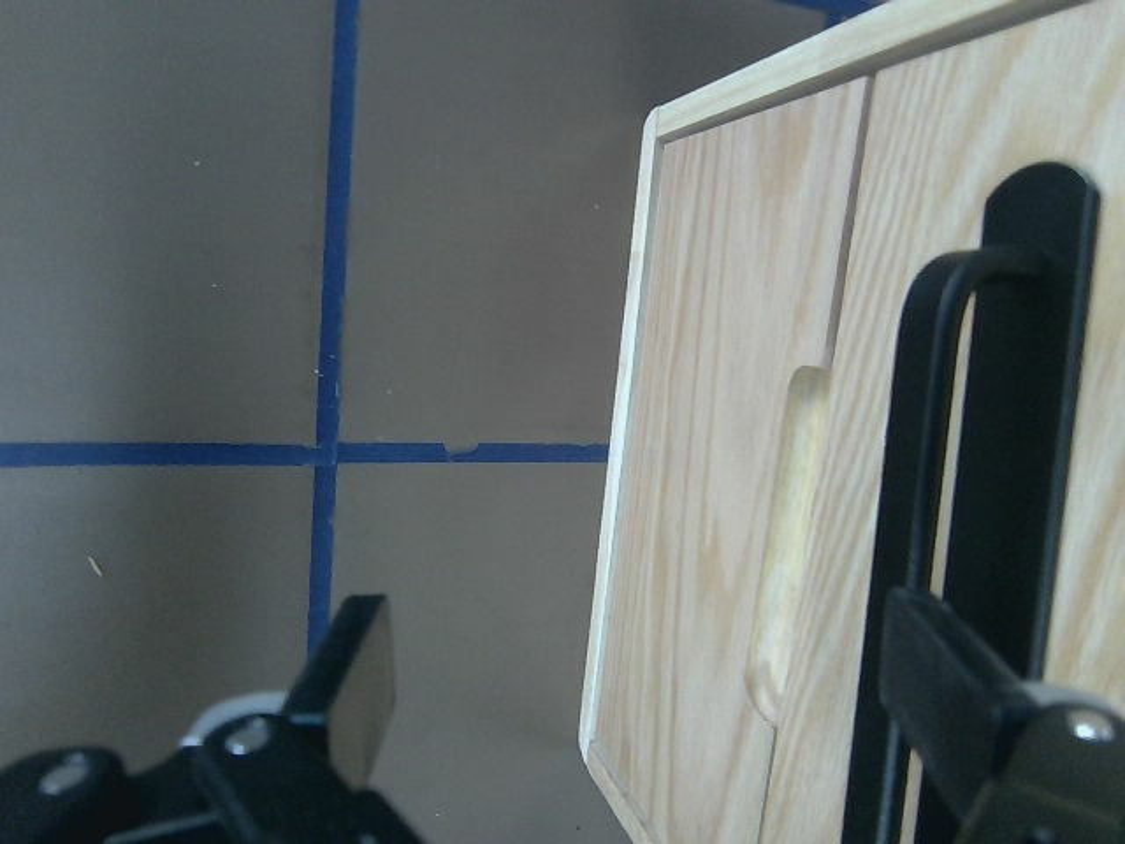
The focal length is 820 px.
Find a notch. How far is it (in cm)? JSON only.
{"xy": [791, 526], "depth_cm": 28.2}
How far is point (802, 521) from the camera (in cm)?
27.9
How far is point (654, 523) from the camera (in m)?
0.377
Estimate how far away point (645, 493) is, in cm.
38.6
